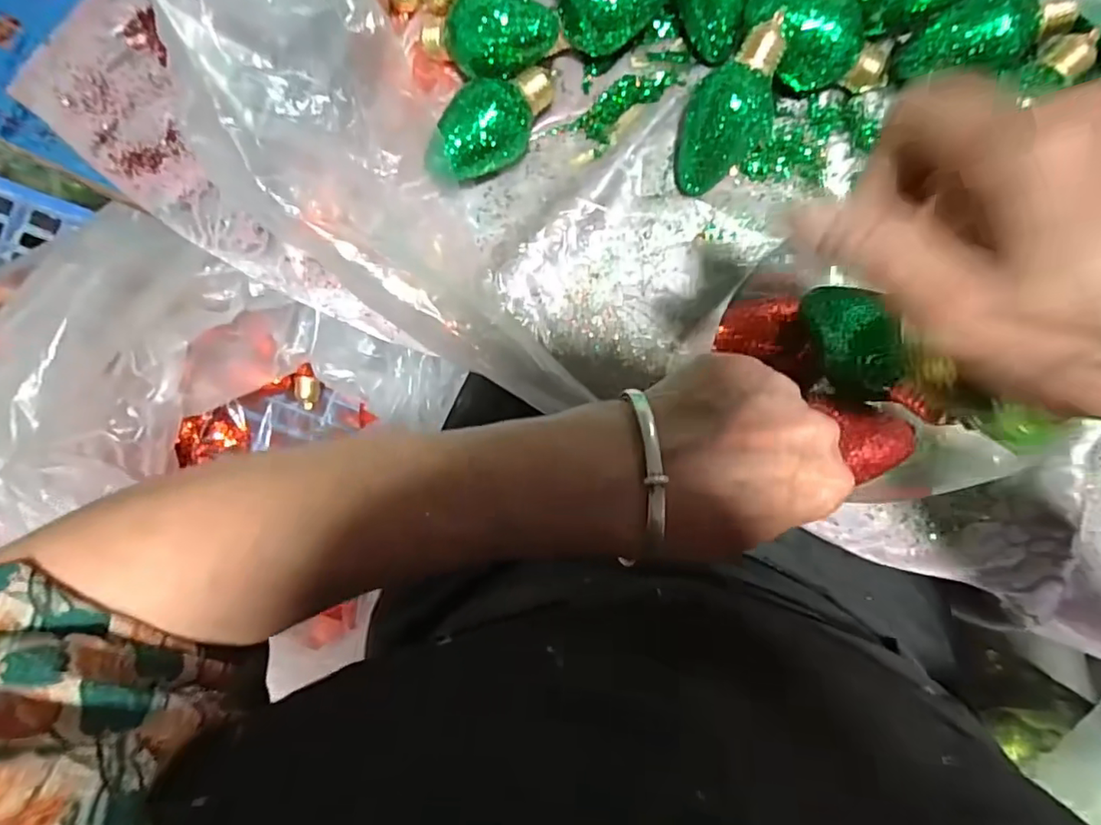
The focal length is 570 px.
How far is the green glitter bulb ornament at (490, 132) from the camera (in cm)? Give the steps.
Edge pixels: (532, 67), (471, 182)
True span ≈ 8.4 cm
Span in the image = √((532 − 471)² + (182 − 67)²) = 130 px
Depth = focal length × true span / span in the image = 570 × 8.4 / 130 = 36.8 cm
